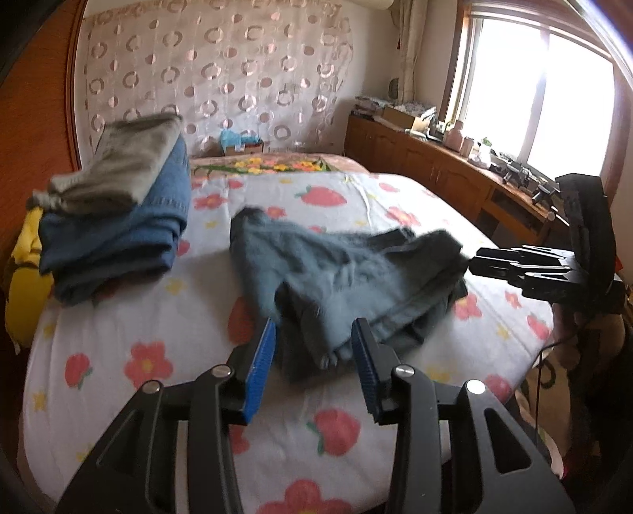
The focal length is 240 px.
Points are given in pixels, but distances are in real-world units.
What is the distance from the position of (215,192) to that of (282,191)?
11.0cm

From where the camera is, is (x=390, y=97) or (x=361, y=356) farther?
(x=390, y=97)

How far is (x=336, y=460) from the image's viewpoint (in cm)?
11.6

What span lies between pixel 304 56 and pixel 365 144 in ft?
3.154

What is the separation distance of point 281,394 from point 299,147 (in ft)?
7.119

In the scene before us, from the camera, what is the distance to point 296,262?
0.726 ft

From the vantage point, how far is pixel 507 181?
1.044m

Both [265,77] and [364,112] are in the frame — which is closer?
[265,77]

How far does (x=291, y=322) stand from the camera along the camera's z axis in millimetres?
173

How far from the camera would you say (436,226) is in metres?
0.374

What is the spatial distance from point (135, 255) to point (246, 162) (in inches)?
47.16

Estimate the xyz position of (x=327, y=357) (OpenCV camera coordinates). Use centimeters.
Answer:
(0.8, 5.8, 14.1)

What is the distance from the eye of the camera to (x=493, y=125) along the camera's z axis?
124.6cm

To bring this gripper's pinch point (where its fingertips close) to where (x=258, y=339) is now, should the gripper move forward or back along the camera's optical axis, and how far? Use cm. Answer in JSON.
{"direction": "back", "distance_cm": 3.5}

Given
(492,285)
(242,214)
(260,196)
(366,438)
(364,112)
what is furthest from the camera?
(364,112)

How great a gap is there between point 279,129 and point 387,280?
2.032 m

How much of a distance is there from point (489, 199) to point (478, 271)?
49.17 inches

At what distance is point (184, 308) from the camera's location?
18.8 cm

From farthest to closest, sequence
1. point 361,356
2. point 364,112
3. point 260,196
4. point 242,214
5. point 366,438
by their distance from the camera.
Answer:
point 364,112
point 260,196
point 242,214
point 366,438
point 361,356

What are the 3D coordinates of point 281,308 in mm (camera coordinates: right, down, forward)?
(-25, 35, 181)

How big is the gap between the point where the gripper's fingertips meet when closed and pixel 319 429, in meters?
0.074

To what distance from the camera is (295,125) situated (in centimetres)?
185.6

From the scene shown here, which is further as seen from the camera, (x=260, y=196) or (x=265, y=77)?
(x=265, y=77)

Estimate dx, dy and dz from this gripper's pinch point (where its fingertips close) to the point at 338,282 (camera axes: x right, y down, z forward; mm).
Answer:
(19, -20, 62)

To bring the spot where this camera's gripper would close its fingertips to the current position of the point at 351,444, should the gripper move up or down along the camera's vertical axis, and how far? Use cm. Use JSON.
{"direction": "down", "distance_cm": 8.4}

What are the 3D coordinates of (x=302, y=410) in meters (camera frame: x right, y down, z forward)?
(-0.008, 0.098, 0.142)

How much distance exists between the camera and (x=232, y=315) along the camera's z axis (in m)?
0.193
